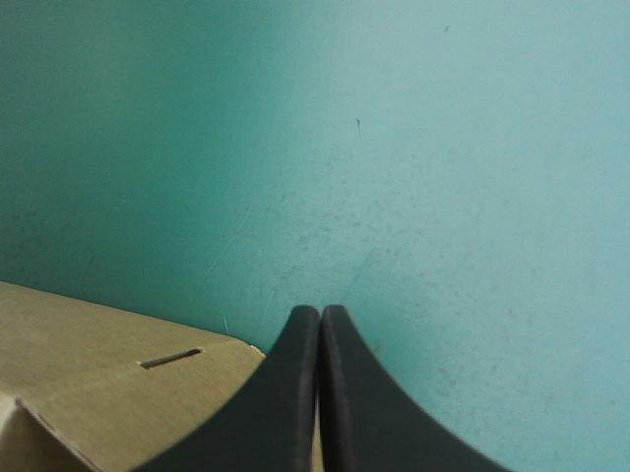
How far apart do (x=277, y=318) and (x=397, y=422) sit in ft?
0.785

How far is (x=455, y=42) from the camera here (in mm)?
329

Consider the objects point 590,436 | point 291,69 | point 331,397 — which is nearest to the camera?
point 331,397

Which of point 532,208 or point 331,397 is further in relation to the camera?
point 532,208

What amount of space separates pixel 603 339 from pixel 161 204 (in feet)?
0.935

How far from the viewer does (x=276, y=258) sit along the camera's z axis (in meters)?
0.314

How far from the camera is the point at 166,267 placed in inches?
12.64

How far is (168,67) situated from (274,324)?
0.196m

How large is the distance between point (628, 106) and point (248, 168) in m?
0.245

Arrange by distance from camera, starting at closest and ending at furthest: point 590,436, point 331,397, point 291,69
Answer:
point 331,397 → point 590,436 → point 291,69

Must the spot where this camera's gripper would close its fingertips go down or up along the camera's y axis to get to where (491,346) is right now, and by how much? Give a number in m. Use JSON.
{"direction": "down", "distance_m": 0.047}

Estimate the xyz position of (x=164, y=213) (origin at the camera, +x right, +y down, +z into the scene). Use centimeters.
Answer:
(-10.1, 0.0, 32.9)

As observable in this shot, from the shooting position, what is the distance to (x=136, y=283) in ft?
1.054

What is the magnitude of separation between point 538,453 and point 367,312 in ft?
0.397

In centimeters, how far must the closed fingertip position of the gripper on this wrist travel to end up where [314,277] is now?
18.6

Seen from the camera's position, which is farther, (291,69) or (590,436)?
(291,69)

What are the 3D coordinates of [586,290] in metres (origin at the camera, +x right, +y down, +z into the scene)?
(0.160, 0.046, 0.289)

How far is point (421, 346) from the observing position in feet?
0.961

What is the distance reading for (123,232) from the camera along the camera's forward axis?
32.9cm

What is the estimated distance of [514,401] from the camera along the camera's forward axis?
28.1 cm

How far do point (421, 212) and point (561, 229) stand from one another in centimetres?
8.3

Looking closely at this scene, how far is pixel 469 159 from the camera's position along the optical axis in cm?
31.2

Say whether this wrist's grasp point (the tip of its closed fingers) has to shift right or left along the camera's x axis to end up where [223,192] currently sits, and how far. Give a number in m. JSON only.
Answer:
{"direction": "left", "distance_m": 0.062}

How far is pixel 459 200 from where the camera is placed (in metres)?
0.308

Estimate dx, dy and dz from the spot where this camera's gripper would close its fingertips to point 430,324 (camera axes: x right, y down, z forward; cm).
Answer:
(6.9, 3.6, 17.2)

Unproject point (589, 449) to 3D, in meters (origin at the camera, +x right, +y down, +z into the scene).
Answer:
(0.152, 0.131, 0.271)
